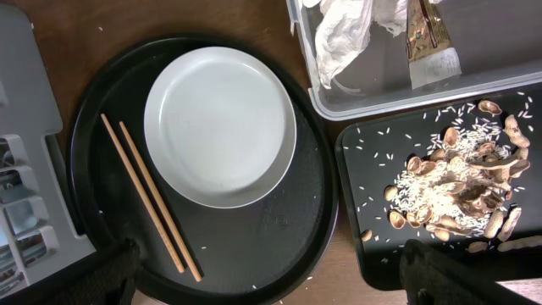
Along the camera's depth axis, the brown wrapper relative to the white plate seen at <221, 127> is closer.
Relative to the white plate seen at <221, 127>, the brown wrapper is on the right in the image.
If the robot picked up the white plate seen at <221, 127>, it would carry it to the crumpled napkin seen at <343, 34> by moving it to the right in the frame.
To place the black rectangular tray seen at <359, 169> at the white plate seen at <221, 127>, the robot would have to move it horizontally to the left in the image.
